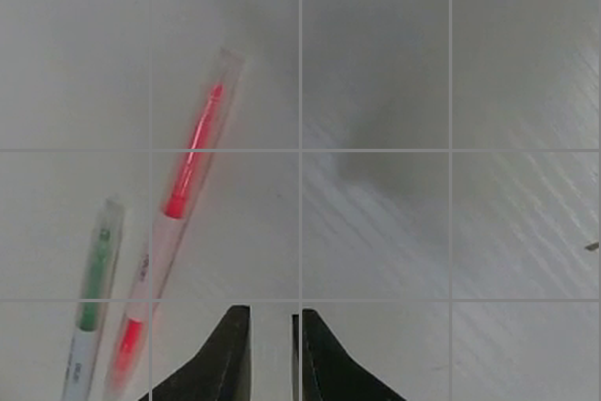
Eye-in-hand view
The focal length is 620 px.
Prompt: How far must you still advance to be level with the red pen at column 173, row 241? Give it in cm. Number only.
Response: 5.1

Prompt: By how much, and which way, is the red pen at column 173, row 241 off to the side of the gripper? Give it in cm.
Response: left 3.2

